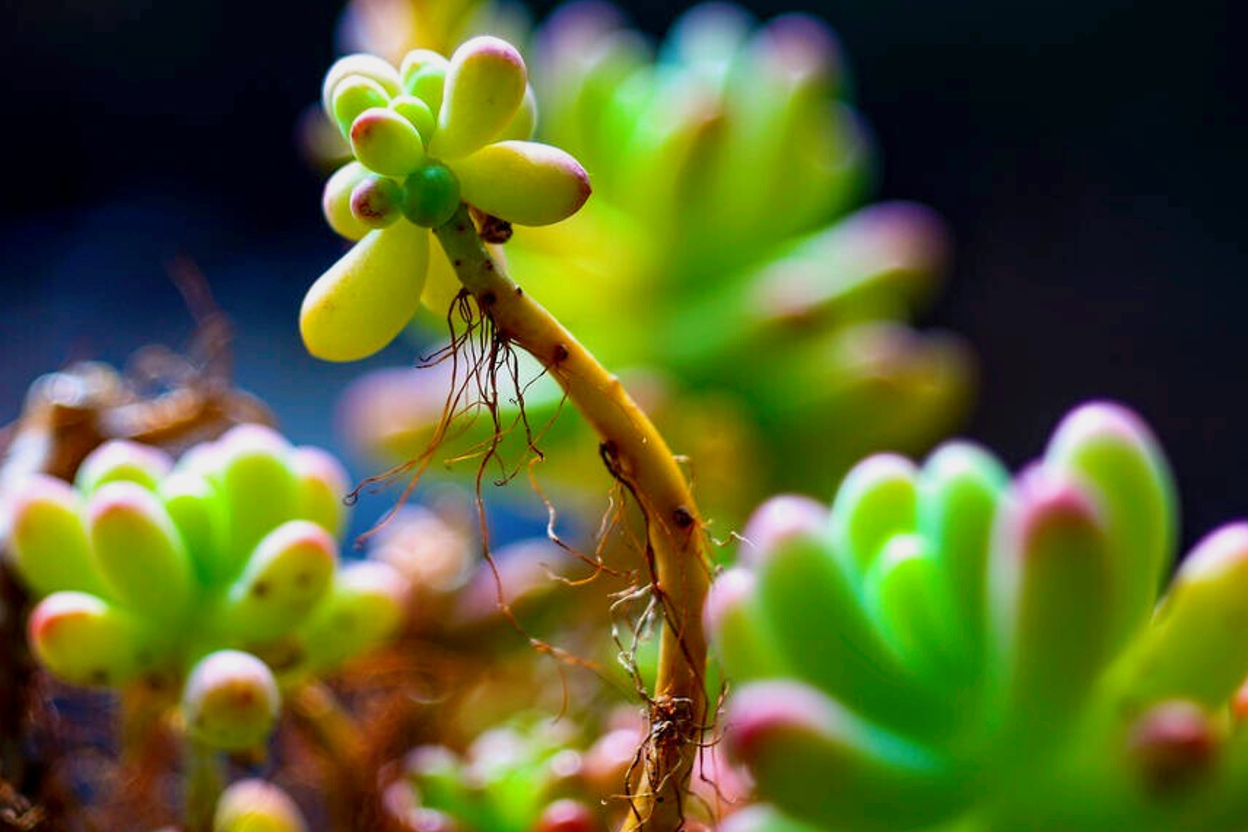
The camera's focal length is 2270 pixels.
In this image, the depth of the surface at (400,10) is roughly 254 mm.
Relative to the surface at (1002,772), the surface at (259,587) is further back by 29 mm.
Of the surface at (405,705) and the leaf rosette located at (199,574), nearest the camera position is the leaf rosette located at (199,574).
